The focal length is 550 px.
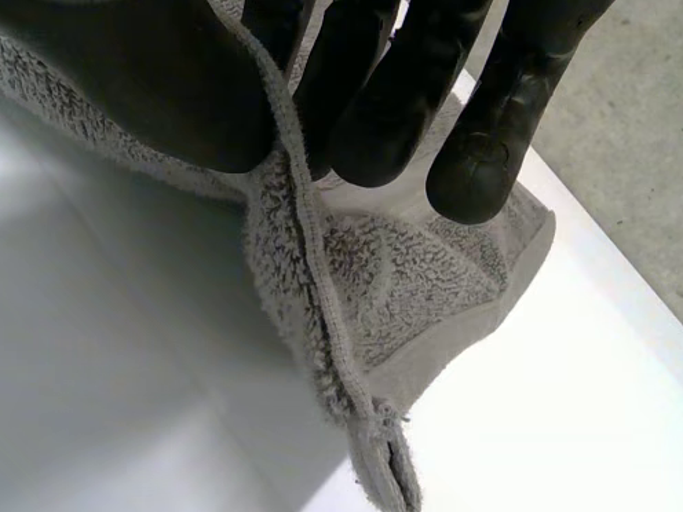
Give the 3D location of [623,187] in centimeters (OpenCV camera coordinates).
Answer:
(29.3, -7.2, 58.6)

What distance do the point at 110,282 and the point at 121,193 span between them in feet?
0.10

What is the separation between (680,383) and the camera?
1.533 ft

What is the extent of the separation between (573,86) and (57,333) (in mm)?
577

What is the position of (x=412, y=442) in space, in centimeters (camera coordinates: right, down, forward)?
(2.5, 6.5, 19.7)

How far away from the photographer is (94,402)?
0.13 m

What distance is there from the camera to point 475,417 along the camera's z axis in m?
0.23

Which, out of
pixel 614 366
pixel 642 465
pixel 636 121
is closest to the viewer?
pixel 642 465

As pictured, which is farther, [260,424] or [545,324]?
[545,324]

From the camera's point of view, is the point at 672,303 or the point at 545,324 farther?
the point at 672,303

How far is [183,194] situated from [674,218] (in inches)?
21.91

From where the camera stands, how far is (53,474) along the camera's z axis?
0.11 metres

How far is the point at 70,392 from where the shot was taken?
0.404 ft

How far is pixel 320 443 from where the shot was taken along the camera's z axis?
0.17 m

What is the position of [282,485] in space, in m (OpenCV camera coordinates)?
(-0.016, 0.062, 0.151)

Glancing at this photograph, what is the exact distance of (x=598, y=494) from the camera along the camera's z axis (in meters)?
0.27

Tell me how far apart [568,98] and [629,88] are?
2.22 inches

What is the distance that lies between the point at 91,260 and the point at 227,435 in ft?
0.20

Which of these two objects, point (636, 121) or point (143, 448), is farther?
point (636, 121)

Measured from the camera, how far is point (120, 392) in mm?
131

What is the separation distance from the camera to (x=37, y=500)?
0.11 metres

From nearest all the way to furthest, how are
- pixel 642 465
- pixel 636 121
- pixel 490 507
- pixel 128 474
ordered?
pixel 128 474 < pixel 490 507 < pixel 642 465 < pixel 636 121
